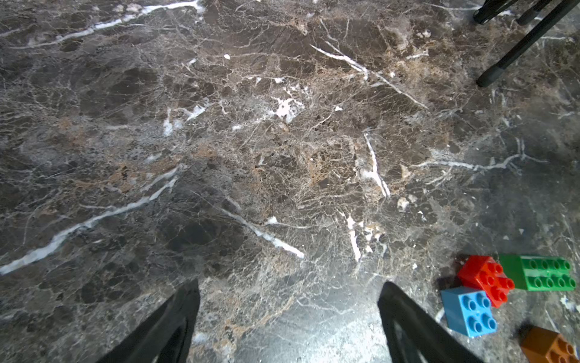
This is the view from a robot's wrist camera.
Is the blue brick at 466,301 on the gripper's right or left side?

Right

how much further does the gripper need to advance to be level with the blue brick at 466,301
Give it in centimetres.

5.6 centimetres

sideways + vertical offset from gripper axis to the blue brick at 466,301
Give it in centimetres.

Right by 16.7 centimetres, then down by 9.3 centimetres

